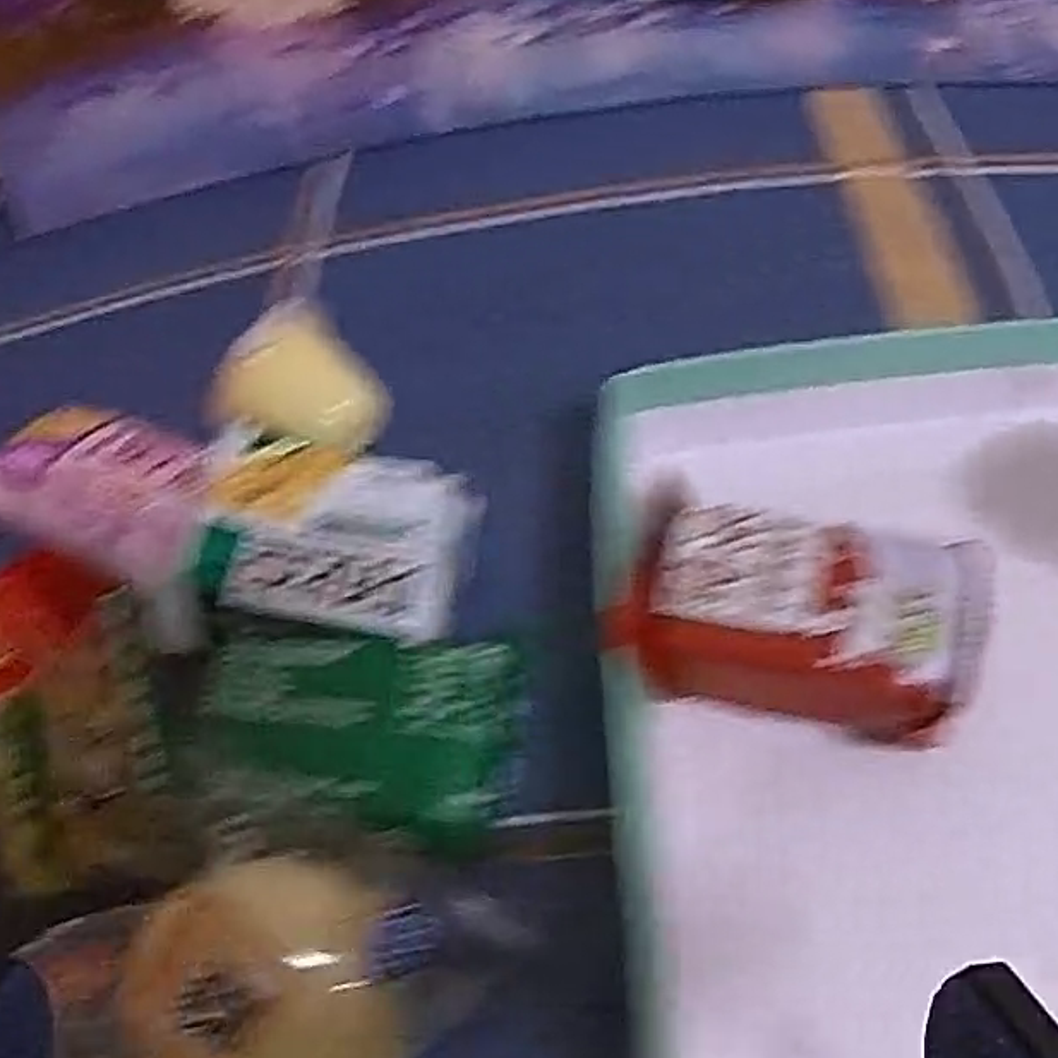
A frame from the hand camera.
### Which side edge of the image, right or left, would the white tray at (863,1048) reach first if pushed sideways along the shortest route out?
Right

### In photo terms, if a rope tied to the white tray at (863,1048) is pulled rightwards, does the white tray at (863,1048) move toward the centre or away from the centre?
Away from the centre

